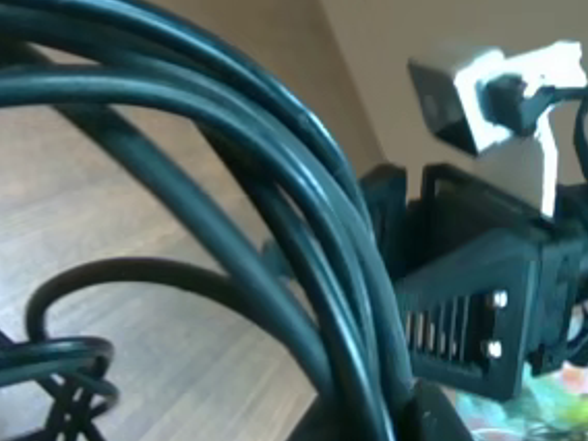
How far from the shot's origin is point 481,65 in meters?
0.236

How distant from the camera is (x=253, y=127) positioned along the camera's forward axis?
79 mm

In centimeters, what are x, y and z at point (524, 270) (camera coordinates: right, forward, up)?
(7.9, 22.3, -1.7)

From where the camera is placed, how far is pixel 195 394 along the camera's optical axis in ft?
1.366

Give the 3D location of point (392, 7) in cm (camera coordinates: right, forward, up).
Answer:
(14.6, 96.2, 31.4)

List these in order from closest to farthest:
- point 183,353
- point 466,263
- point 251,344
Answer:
point 466,263
point 183,353
point 251,344

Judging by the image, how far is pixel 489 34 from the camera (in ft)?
3.052

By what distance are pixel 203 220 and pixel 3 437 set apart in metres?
0.256

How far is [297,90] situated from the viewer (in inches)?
29.83

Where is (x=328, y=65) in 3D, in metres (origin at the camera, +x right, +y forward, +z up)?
(0.049, 0.906, 0.212)

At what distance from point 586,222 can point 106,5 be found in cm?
22.7

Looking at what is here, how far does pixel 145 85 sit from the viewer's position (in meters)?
0.072

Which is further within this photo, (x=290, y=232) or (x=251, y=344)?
(x=251, y=344)

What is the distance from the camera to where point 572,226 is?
24.6 cm

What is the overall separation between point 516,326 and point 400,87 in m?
0.798

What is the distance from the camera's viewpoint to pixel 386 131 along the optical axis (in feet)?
3.296

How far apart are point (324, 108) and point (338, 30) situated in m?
0.222

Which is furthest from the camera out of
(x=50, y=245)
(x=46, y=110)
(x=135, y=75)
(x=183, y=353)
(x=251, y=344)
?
(x=251, y=344)

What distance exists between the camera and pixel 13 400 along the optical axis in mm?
306

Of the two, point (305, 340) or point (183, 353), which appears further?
point (183, 353)

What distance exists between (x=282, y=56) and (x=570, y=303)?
56.3 cm

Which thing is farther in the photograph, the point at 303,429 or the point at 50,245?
the point at 50,245

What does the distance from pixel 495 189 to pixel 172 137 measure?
0.288 metres
